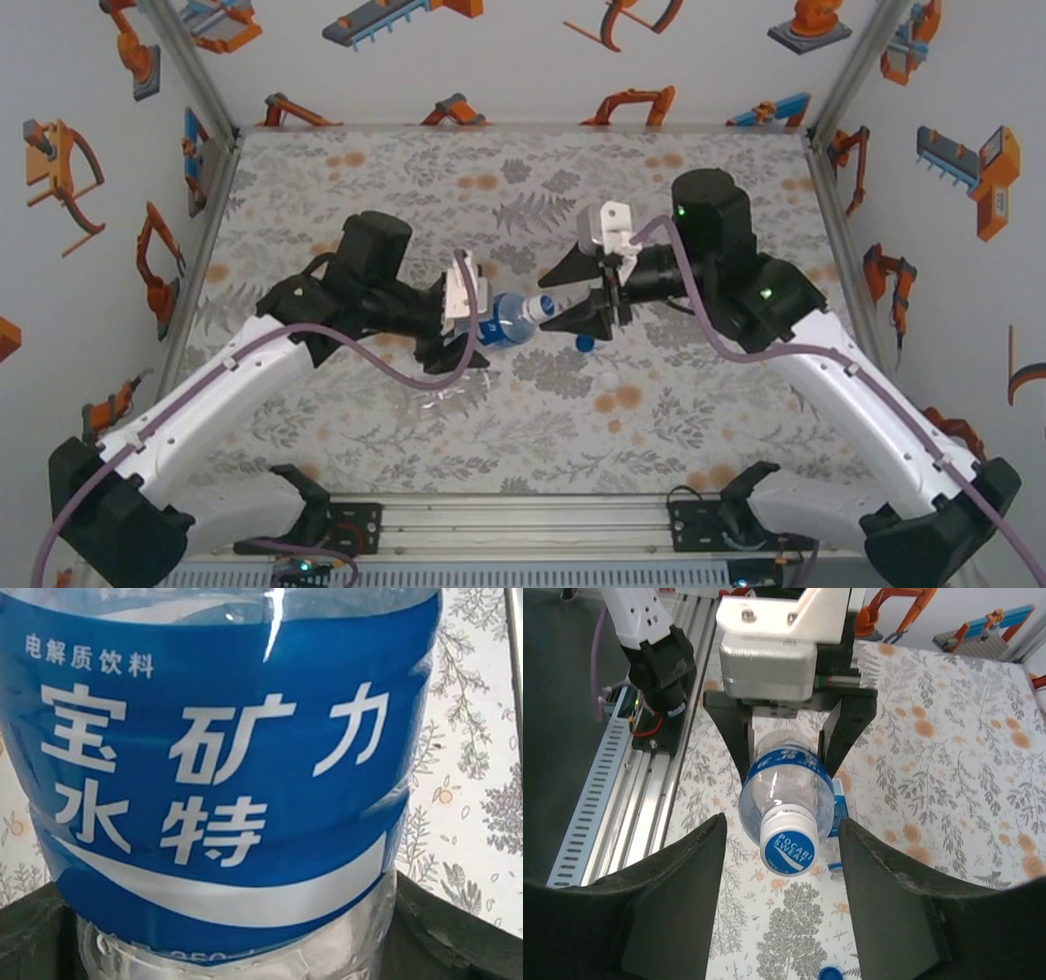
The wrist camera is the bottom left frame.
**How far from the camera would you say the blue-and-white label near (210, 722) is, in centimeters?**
5.8 cm

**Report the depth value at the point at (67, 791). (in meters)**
0.064 m

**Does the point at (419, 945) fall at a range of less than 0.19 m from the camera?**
yes

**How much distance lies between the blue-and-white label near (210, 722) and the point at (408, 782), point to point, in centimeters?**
30.1 cm

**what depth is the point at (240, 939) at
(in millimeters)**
70 mm

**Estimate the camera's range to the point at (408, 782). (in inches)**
13.5 in

